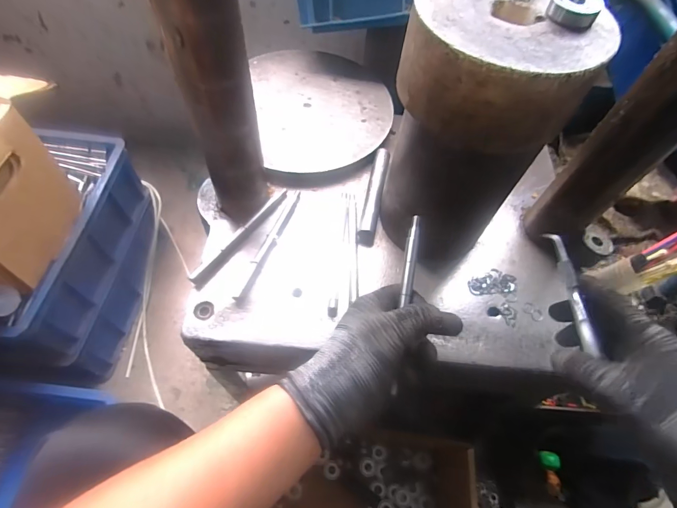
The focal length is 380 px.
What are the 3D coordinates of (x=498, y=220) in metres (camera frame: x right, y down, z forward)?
(0.209, -0.044, 0.494)

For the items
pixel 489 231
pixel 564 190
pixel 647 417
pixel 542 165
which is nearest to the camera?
pixel 647 417

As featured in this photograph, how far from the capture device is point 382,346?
287 mm

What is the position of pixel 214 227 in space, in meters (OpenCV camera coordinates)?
(-0.152, -0.032, 0.461)

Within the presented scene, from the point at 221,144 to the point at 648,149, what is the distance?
0.400 metres

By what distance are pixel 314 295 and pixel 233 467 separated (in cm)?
19.9

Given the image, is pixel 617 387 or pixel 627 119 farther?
pixel 627 119

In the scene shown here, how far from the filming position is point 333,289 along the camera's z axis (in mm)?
421

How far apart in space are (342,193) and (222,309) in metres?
0.208

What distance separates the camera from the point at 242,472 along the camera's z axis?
0.250 metres

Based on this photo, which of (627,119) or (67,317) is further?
(67,317)

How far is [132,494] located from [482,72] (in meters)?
0.353

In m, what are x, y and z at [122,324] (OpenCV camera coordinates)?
(-0.455, 0.148, 0.791)

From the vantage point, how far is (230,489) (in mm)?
244

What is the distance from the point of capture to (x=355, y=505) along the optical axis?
2.169 ft

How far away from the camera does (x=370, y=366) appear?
282mm

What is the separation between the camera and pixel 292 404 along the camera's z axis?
0.274 m

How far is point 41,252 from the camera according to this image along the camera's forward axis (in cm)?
56.0

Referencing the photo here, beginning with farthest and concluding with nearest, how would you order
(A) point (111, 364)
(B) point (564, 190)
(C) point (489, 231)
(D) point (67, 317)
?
(A) point (111, 364), (D) point (67, 317), (C) point (489, 231), (B) point (564, 190)

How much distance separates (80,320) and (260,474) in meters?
0.583

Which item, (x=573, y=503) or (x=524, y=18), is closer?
(x=524, y=18)

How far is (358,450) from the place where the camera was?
0.692 m
